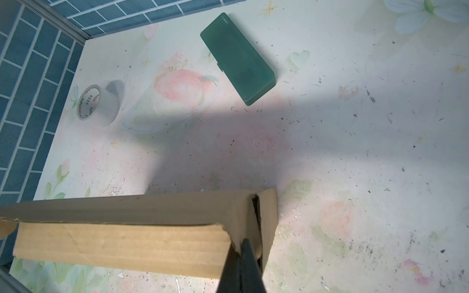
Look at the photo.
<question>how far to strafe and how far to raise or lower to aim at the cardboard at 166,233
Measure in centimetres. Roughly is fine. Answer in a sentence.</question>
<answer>In the wrist camera view, aligning the jaws with the cardboard at 166,233 takes a move of 4 cm to the left and 1 cm up.</answer>
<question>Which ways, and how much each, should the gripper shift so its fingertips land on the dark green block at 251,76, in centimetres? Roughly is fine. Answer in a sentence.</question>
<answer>The arm brings its fingertips to the dark green block at 251,76 by translating the gripper 3 cm to the right, 7 cm up and 26 cm forward.</answer>
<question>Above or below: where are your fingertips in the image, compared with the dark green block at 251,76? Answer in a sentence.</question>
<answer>In the image, the fingertips are below the dark green block at 251,76.</answer>
